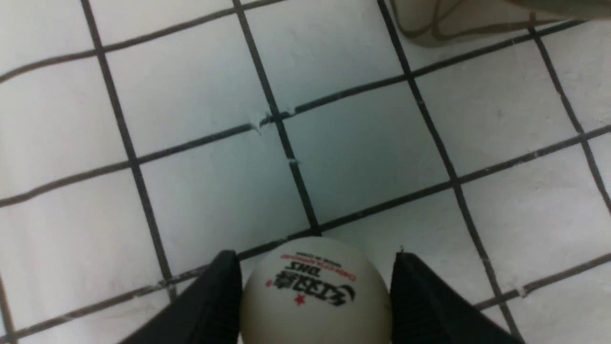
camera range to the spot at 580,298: 139 millimeters
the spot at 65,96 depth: 142 millimeters
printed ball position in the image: 315,305
